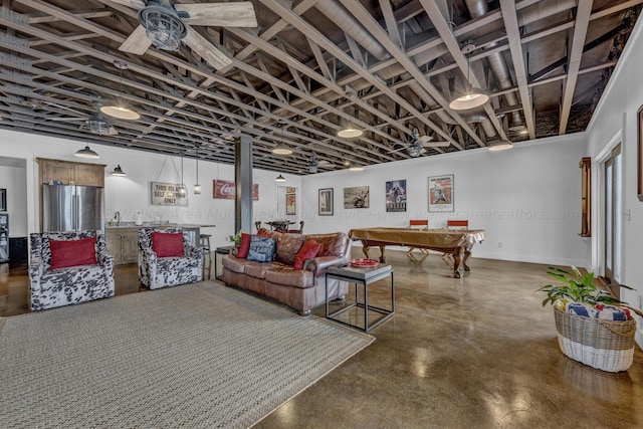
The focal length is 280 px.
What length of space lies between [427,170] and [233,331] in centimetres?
721

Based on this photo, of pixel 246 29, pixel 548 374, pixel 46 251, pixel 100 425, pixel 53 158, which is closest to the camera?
pixel 100 425

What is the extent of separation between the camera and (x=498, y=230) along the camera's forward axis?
276 inches

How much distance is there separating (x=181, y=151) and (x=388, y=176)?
6218 millimetres

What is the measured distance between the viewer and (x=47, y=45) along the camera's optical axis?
3164 millimetres

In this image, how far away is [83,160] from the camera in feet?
21.6

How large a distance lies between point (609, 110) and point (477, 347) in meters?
3.87

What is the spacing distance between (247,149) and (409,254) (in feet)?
14.7

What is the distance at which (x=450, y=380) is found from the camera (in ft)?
6.53

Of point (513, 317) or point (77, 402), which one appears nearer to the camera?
point (77, 402)

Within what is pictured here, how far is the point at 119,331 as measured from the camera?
2777 mm

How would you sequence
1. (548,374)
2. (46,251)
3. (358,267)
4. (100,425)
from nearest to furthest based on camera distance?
1. (100,425)
2. (548,374)
3. (358,267)
4. (46,251)

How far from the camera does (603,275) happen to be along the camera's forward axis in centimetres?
470

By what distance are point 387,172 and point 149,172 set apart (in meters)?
7.02

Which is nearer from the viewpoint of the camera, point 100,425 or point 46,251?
point 100,425

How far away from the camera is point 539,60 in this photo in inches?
146

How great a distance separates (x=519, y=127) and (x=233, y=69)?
5.71 meters

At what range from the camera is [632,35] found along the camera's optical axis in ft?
8.90

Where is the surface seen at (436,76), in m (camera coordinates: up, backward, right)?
(1.94, -3.94, 1.62)

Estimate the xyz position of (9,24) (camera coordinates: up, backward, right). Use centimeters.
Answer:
(164, -243, -270)

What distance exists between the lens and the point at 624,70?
3.07 meters

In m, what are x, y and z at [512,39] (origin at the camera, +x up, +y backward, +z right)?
(1.67, -2.68, 1.83)

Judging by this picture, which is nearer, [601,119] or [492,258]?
[601,119]
